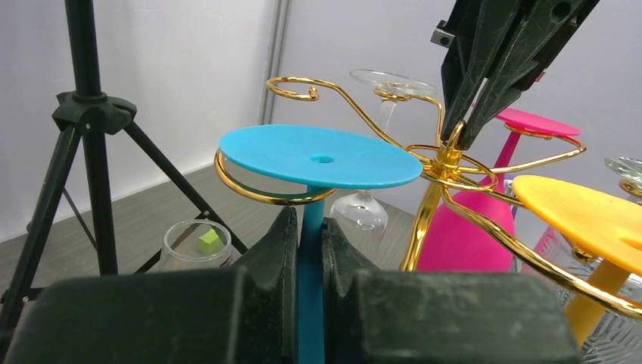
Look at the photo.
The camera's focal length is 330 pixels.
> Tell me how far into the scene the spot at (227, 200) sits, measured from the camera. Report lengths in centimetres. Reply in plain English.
Seen from the camera, the spot at (227, 200) lies at a depth of 68.1 centimetres.
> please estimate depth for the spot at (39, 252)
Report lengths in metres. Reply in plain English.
The z-distance from the camera to the spot at (39, 252) is 0.267 metres.
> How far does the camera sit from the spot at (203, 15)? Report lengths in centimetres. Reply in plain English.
The spot at (203, 15) lies at roughly 64.7 centimetres from the camera.
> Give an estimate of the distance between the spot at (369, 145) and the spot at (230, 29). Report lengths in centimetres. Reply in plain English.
distance from the spot at (369, 145) to the spot at (230, 29) is roughly 70.1 centimetres
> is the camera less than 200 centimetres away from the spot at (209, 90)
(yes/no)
yes
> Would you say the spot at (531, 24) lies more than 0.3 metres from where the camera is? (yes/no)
no
